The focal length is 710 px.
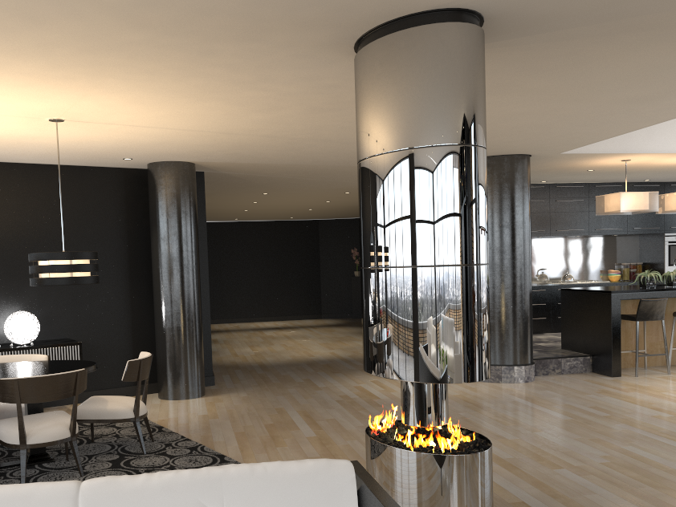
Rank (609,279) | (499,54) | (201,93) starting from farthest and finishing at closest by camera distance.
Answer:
(609,279) → (201,93) → (499,54)

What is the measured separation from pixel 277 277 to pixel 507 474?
578 inches

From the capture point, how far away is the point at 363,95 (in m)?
3.92

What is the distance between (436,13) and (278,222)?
15.9m

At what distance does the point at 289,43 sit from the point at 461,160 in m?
1.21

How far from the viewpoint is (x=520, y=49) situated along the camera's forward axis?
430cm

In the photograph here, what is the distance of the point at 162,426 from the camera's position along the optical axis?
22.0 feet

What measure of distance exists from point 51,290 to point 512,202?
544 cm

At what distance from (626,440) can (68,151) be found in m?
5.85

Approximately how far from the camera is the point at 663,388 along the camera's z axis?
7.93 metres

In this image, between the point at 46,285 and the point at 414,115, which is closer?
the point at 414,115

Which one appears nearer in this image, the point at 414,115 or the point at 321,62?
the point at 414,115

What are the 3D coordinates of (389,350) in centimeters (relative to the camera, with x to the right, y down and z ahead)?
(27, 52, 373)

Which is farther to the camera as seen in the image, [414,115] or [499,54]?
[499,54]

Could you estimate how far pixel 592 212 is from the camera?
12192 millimetres

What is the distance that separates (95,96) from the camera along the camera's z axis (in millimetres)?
5002

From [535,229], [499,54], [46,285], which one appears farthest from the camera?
[535,229]

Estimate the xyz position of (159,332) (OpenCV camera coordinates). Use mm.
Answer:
(-2069, 915, 8104)

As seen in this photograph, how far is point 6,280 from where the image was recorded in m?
7.63

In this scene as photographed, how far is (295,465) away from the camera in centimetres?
250

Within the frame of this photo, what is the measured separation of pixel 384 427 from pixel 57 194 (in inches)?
214

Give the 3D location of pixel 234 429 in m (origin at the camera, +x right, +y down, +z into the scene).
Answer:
(-0.97, 1.64, 6.48)

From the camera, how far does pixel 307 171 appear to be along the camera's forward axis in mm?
9391
